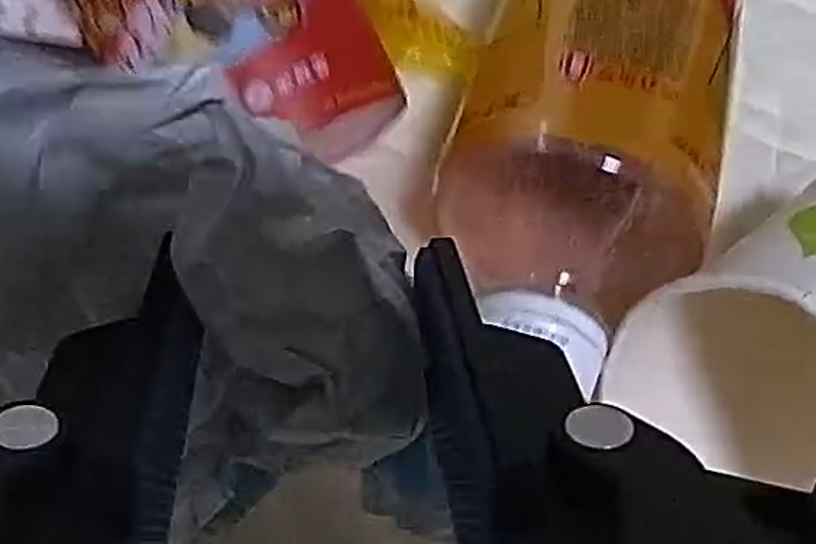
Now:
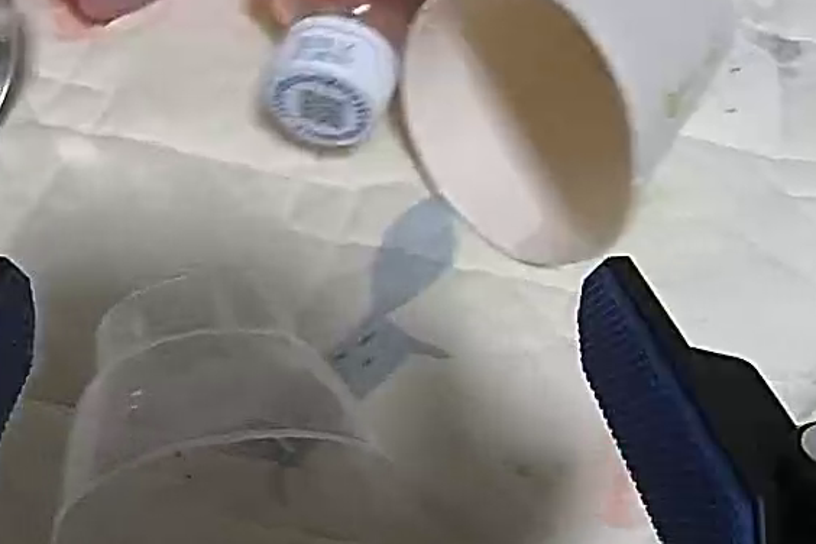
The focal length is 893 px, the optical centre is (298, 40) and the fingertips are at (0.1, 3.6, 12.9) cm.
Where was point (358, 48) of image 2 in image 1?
[566, 340]
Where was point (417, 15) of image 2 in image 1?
[637, 302]
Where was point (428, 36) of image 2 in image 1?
[648, 322]
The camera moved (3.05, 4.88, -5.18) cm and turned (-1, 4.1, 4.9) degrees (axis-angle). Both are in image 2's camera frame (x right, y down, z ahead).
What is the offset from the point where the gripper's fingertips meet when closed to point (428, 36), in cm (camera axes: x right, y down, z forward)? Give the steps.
Match in image 1: (648, 322)
Lens distortion: too large to triangulate
Estimated depth ≈ 21.8 cm
Right of the camera = (x - centre x) · depth / focal length = (428 - 298) · 21.8 / 893 = 3.2 cm
Down from the camera = (y - centre y) · depth / focal length = (36 - 40) · 21.8 / 893 = -0.1 cm
Offset = (right, down, depth) - fingertips = (3.2, -0.1, 21.8) - (0.1, 3.6, 12.9) = (3.1, -3.7, 8.9) cm
Between the fingers? no
